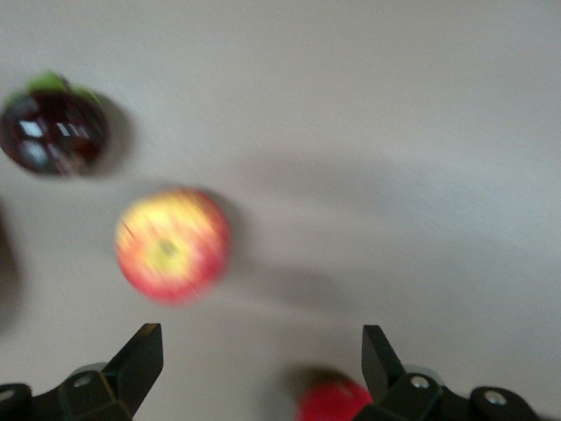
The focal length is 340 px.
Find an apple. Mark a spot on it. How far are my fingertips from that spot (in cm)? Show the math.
Where the fingertips would meet: pixel (261, 342), depth ≈ 16.4 cm
Apple: pixel (172, 236), depth ≈ 20.3 cm
Forward = object depth - fingertip depth = 20.3 - 16.4 = 3.9 cm
Right of the fingertips ≈ -5.6 cm
Down from the fingertips ≈ -4.9 cm
Total distance = √(forward² + right² + down²) = √(3.9² + (-5.6)² + (-4.9)²) = 8.4 cm
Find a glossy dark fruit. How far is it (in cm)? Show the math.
Position in the image: (53, 131)
Edge pixels: (54, 90), (54, 174)
Size in pixels = 174 - 90 = 84 px
True size ≈ 4.9 cm
Distance = focal length · true size / size in pixels = 340 · 4.9 / 84 = 19.8 cm
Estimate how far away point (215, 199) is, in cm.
26.3
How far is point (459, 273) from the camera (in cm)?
28.9
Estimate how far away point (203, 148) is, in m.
0.26
